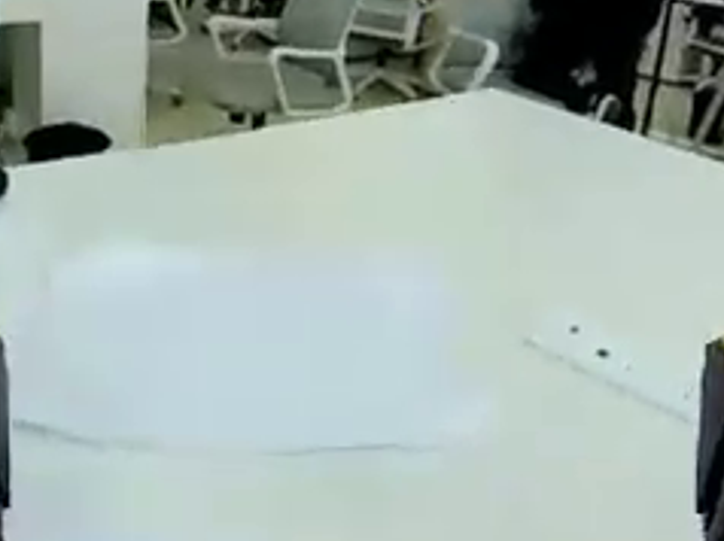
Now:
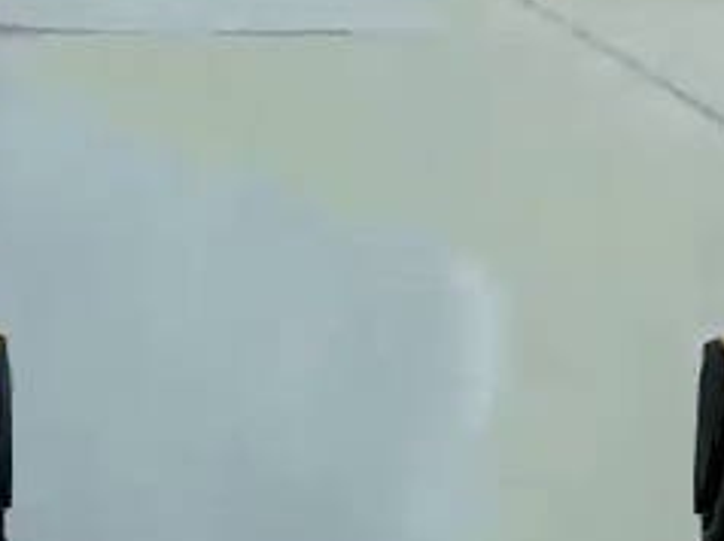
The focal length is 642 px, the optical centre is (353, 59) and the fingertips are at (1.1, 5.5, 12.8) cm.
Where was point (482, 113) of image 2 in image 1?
[539, 515]
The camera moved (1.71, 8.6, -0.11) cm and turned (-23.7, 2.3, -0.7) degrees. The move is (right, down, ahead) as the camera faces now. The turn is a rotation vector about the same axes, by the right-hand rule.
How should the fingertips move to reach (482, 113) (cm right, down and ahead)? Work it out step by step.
In image 1: (539, 515)
Lens distortion: too large to triangulate
Estimated depth ≈ 33.1 cm
Right of the camera = (x - centre x) × depth / focal length = (482 - 353) × 33.1 / 642 = 6.7 cm
Down from the camera = (y - centre y) × depth / focal length = (113 - 59) × 33.1 / 642 = 2.8 cm
From the fingertips = (right, down, depth) - fingertips = (6.7, 2.8, 33.1) - (1.1, 5.5, 12.8) = (5.6, -2.7, 20.3) cm
Between the fingers? no
